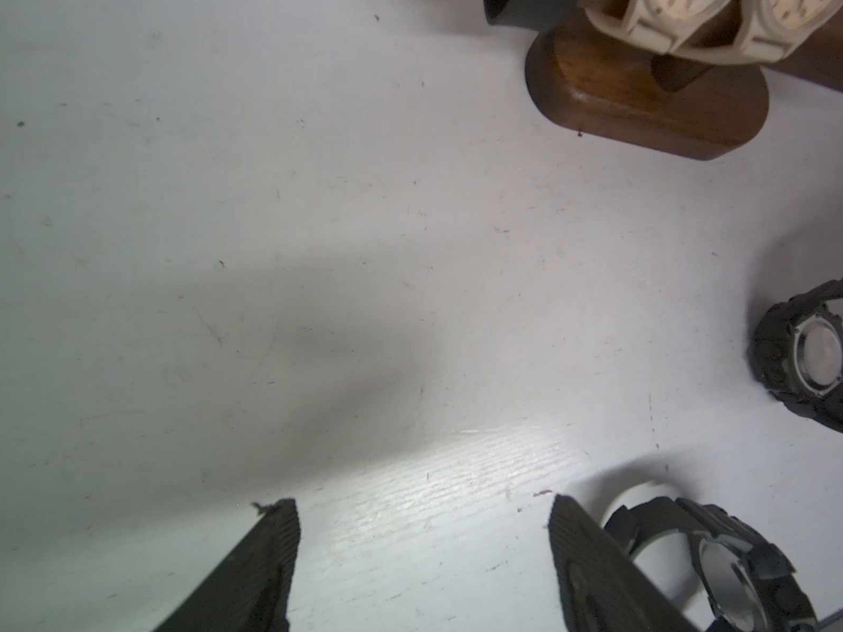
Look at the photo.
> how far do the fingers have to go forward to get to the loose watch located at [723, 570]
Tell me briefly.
Around 1.2 inches to go.
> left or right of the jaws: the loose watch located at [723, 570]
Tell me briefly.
Going by the photo, right.
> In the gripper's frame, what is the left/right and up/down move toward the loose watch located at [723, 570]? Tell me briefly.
Shift 5.2 inches to the right and 3.1 inches down.
